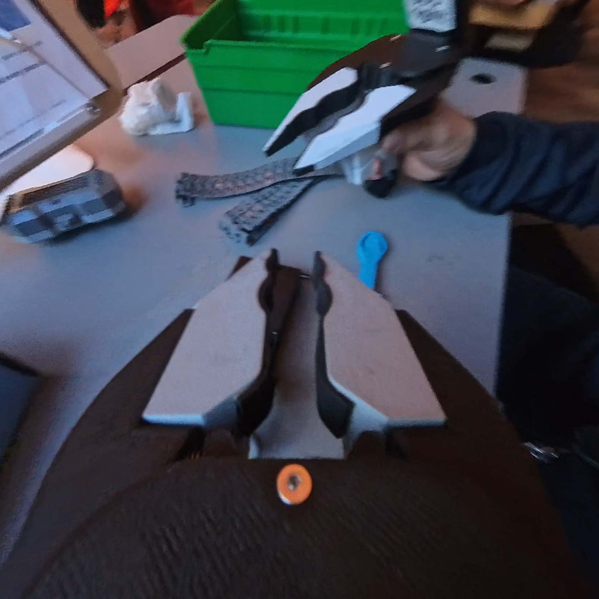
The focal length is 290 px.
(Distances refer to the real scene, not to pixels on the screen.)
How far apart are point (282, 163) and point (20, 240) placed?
0.272 meters

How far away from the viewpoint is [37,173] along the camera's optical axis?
1.134 feet

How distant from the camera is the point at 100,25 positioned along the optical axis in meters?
1.910

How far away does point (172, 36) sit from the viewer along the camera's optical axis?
1.895 ft

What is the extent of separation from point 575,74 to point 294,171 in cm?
276.2

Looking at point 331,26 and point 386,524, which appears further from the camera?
point 331,26

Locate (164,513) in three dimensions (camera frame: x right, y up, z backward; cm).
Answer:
(-2.1, -3.4, -4.9)

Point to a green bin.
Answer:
[288,45]

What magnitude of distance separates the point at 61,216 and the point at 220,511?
332 millimetres

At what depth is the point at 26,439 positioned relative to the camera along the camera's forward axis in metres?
0.207

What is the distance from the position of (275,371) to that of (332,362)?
0.159 m

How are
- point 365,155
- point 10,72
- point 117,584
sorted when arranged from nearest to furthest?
point 117,584 → point 365,155 → point 10,72

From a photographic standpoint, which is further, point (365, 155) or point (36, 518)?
point (365, 155)

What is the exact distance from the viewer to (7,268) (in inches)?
11.03

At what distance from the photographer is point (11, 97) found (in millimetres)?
252

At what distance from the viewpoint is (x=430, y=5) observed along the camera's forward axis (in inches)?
7.83

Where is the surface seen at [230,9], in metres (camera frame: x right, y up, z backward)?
(-0.103, 0.437, -0.409)

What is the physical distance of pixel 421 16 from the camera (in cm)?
20.9
